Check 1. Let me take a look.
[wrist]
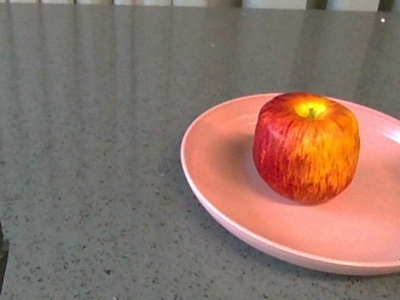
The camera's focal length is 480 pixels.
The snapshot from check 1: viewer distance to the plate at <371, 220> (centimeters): 33.6
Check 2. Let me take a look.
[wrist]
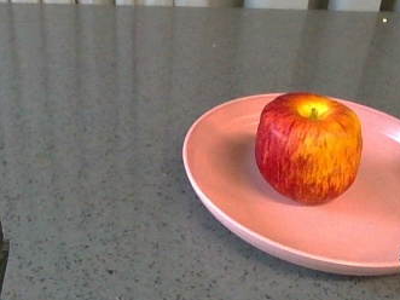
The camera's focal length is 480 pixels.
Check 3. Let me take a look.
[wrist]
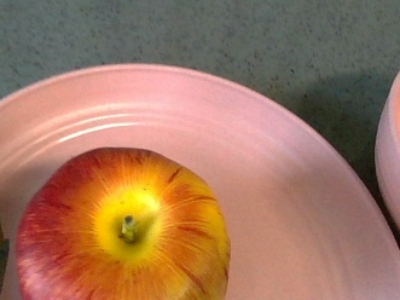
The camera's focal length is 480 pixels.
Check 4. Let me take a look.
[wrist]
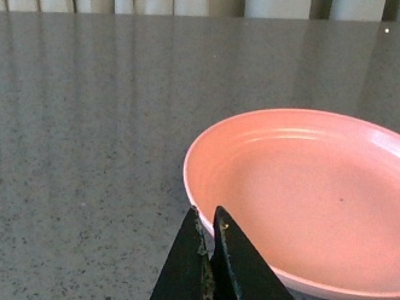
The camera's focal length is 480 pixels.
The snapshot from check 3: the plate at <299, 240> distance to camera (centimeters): 21.9
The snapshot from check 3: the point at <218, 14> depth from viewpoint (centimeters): 31.3
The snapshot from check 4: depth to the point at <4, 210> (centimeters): 32.9
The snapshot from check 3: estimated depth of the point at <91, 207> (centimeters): 14.1
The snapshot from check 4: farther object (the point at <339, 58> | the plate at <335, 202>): point at <339, 58>
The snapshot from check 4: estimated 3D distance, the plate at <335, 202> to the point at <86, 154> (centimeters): 19.6
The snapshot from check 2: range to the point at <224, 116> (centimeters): 40.0
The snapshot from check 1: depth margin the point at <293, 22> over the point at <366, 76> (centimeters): 14.1
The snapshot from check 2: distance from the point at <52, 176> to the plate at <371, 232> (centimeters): 22.4
